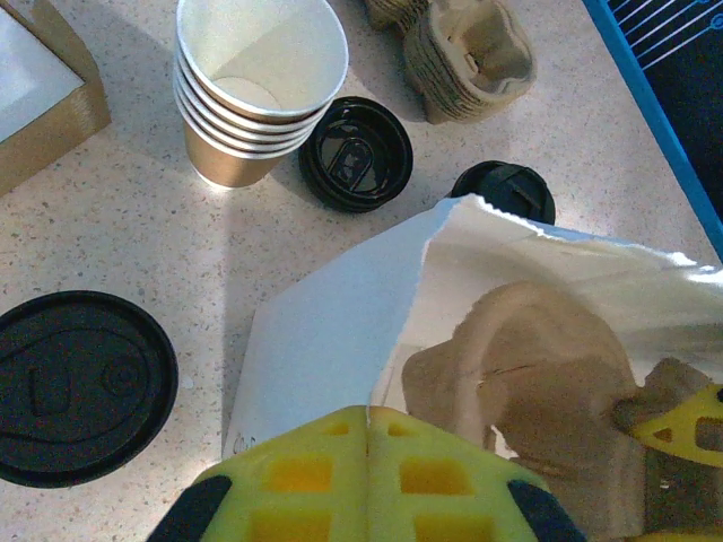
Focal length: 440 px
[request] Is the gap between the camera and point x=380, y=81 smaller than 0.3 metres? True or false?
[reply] False.
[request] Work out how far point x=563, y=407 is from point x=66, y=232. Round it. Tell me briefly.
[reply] Somewhere around 0.31 metres.
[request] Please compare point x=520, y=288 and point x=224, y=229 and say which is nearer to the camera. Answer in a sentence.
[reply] The nearer one is point x=520, y=288.
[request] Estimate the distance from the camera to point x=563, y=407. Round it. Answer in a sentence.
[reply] That's 0.16 metres.
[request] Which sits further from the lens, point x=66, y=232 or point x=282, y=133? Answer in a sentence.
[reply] Point x=66, y=232 sits farther back.
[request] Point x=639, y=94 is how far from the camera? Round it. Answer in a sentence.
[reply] It's 0.59 metres away.
